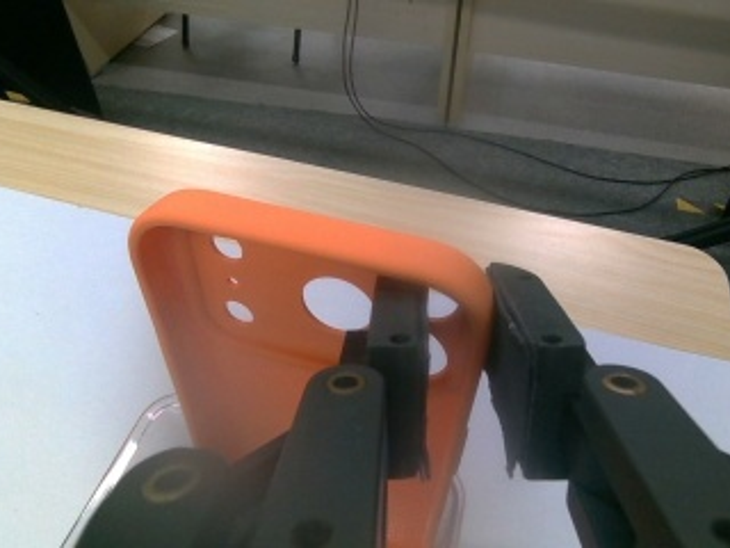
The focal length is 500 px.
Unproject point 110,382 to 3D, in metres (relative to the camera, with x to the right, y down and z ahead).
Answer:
(-0.119, 0.051, 0.244)

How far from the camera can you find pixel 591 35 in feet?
3.793

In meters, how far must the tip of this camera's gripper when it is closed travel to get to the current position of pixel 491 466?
0.131

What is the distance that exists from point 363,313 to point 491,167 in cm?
125.0

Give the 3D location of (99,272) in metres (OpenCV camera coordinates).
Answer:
(-0.145, -0.001, 0.285)

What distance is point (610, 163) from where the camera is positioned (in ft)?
4.621

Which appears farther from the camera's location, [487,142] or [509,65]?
[509,65]

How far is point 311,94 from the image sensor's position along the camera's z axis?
164.8cm

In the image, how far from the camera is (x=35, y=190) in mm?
365

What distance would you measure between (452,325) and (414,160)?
4.596 ft

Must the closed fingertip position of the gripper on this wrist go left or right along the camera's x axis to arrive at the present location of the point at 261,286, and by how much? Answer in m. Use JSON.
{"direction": "left", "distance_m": 0.039}

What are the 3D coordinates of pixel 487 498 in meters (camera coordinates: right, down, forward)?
(0.051, 0.094, 0.203)

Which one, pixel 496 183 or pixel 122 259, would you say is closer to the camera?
pixel 122 259

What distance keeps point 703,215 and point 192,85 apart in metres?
1.622

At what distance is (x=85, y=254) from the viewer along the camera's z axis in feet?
0.964

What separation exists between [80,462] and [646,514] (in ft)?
0.773

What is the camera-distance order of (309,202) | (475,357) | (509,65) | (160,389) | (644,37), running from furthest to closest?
(509,65)
(644,37)
(309,202)
(160,389)
(475,357)

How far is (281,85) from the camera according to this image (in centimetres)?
168.7

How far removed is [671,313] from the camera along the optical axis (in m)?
0.282

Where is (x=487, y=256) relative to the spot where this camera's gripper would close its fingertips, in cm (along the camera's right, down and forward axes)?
(6.0, -1.7, 20.3)

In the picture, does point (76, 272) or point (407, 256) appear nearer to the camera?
point (407, 256)

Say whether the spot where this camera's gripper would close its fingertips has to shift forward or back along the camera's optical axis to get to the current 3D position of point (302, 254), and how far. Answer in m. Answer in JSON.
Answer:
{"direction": "back", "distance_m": 0.031}

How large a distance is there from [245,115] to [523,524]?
5.172ft

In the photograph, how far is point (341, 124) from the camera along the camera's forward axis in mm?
1550

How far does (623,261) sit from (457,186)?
42.88 inches

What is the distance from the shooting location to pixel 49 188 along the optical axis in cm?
36.7

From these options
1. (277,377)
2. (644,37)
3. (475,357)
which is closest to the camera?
(475,357)
